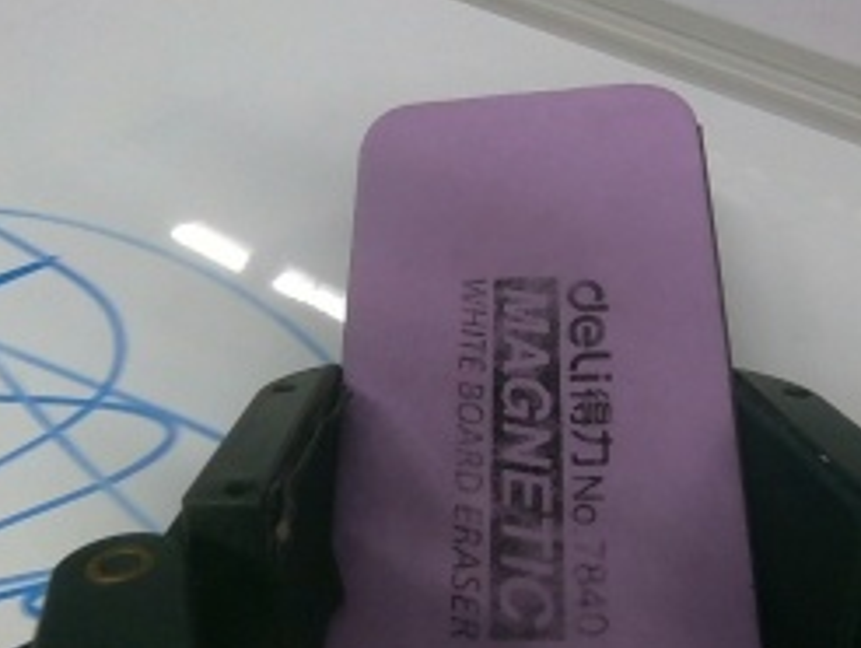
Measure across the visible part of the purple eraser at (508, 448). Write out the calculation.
Actual size ≈ 4.3 cm
Opposite edges: (344, 448), (733, 448)
Size in the image = 733 − 344 = 389 px
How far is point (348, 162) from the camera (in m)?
0.149
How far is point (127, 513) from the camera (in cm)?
12.4
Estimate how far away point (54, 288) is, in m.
0.140
